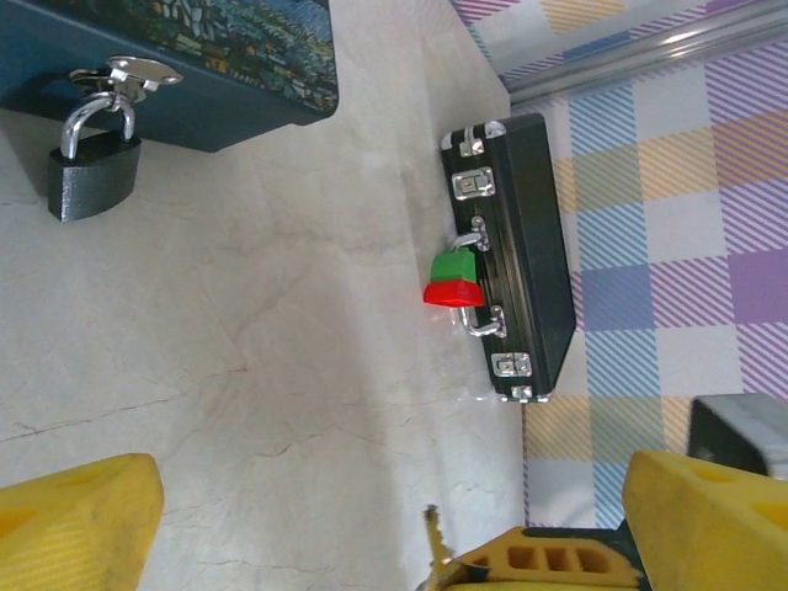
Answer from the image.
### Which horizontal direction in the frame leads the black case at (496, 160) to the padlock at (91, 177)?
left

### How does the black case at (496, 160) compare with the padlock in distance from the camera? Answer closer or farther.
farther

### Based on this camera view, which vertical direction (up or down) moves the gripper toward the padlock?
up

